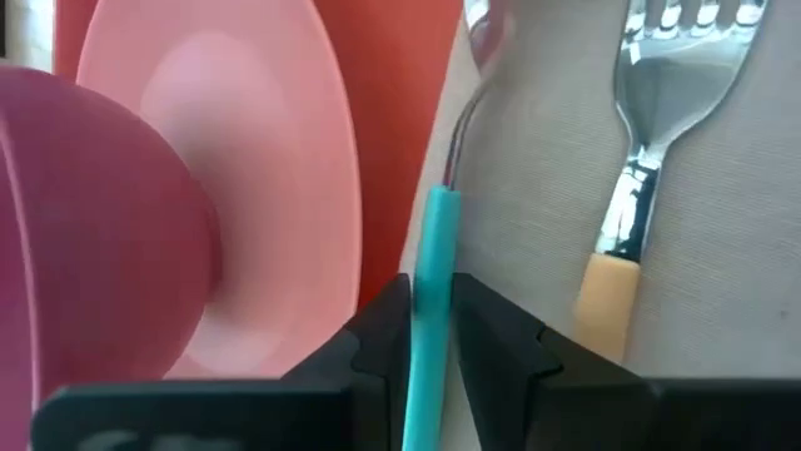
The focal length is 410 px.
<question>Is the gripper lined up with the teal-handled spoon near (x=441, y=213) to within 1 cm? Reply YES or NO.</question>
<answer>NO</answer>
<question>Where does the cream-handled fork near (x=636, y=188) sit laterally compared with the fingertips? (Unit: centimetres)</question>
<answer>right: 4.1</answer>
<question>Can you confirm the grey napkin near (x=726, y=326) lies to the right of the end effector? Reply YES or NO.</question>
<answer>YES</answer>
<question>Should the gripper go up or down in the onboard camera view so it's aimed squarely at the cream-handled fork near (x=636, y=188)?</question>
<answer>up</answer>
